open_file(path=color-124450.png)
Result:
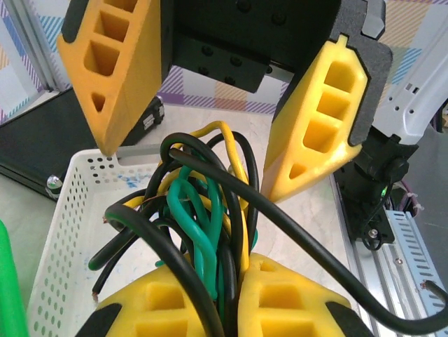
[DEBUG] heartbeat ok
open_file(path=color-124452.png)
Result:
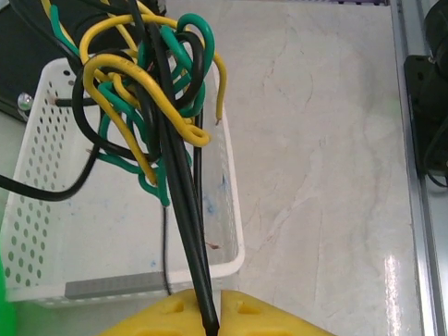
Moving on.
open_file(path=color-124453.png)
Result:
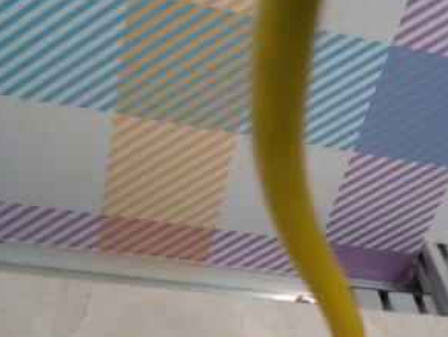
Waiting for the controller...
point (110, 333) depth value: 0.364 metres
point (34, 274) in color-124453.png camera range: 0.391 metres
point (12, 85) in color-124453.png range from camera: 0.409 metres
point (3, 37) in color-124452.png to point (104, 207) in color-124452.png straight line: 0.312 metres
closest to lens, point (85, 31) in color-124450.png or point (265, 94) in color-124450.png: point (85, 31) in color-124450.png
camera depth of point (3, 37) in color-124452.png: 0.512 metres
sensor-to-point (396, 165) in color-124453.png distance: 0.456 metres
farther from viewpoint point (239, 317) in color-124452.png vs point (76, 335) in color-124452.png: point (76, 335) in color-124452.png
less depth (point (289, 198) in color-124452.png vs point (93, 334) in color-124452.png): point (93, 334) in color-124452.png
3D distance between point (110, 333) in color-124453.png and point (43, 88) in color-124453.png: 0.165 metres
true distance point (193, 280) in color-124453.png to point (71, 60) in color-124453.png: 0.182 metres
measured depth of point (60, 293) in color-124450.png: 0.329 metres
